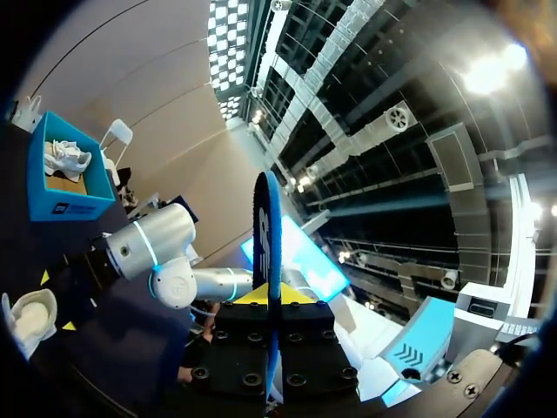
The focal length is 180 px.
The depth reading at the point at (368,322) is 2.5 metres.
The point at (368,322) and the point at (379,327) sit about 0.3 metres from each other.
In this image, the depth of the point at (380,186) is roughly 4.7 metres.
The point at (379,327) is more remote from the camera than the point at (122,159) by 0.5 metres.
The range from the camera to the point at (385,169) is 4.2 metres.
